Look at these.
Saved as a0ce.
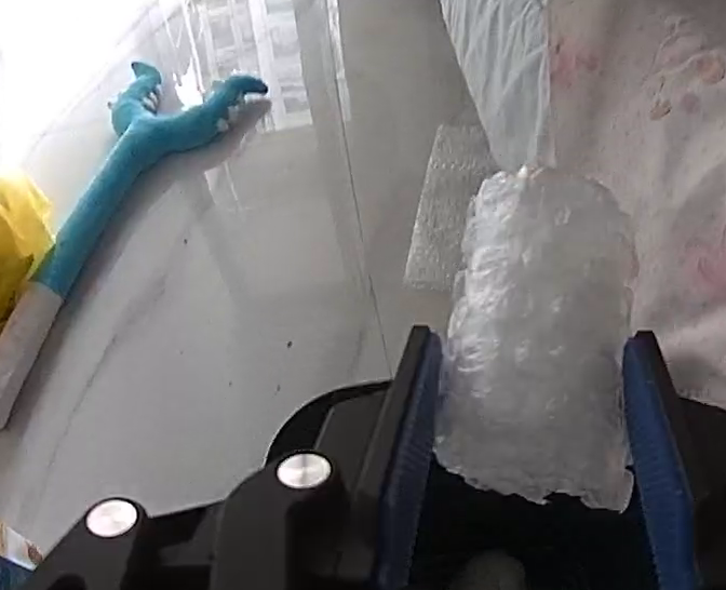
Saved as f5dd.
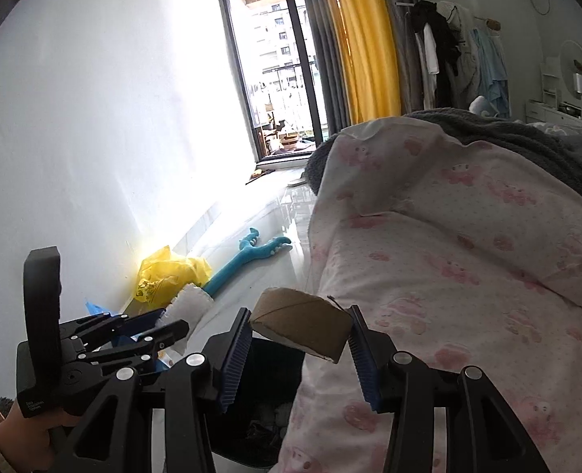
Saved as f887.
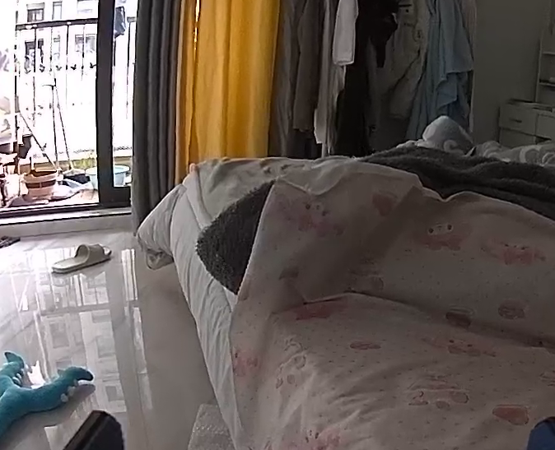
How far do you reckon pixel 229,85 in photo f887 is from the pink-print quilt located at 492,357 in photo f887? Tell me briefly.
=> Just about 1.823 metres.
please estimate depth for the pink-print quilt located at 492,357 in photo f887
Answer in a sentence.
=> I'd estimate 0.449 metres.
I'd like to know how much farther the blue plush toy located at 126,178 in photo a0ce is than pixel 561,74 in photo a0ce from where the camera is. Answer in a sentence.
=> The gap is 0.523 metres.
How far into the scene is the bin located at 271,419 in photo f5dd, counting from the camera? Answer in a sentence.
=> I'd estimate 0.479 metres.
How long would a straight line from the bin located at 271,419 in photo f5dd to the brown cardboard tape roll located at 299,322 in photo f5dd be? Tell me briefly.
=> Estimated: 0.570 metres.
